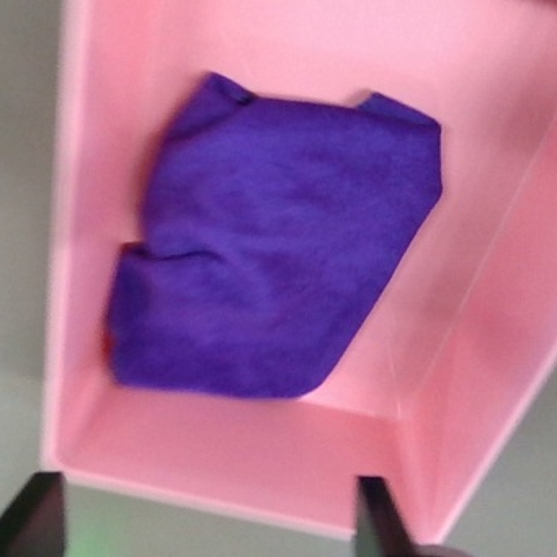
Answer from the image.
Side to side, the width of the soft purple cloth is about 156 mm.
